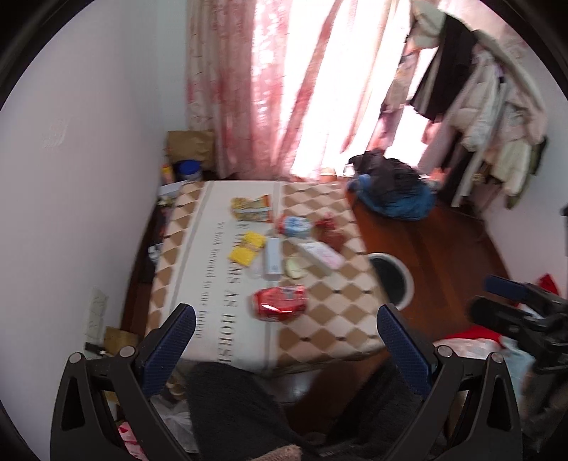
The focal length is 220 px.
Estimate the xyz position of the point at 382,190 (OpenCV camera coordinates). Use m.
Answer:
(0.580, -0.305, 1.203)

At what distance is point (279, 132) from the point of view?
1.143 m

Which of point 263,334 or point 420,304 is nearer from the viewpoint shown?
point 263,334

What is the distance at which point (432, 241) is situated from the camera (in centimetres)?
132.6

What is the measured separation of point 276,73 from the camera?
84.1 cm

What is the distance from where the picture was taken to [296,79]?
0.915m

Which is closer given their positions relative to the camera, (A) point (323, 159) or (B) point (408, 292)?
(B) point (408, 292)

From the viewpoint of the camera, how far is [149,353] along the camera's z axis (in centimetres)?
6.4

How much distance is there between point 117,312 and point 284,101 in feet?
4.330

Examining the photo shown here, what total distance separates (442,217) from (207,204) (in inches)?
71.78

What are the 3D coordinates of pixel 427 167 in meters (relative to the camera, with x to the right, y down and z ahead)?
(0.872, -0.456, 1.083)

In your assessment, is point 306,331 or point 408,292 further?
point 408,292

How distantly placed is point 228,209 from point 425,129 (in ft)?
5.120

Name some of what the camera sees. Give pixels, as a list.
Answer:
- laden clothes rack (476, 106)

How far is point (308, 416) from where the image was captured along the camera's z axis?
0.666 m

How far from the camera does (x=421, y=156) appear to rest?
1.071 meters

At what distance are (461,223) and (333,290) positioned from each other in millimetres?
1831

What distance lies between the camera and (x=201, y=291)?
0.476 m
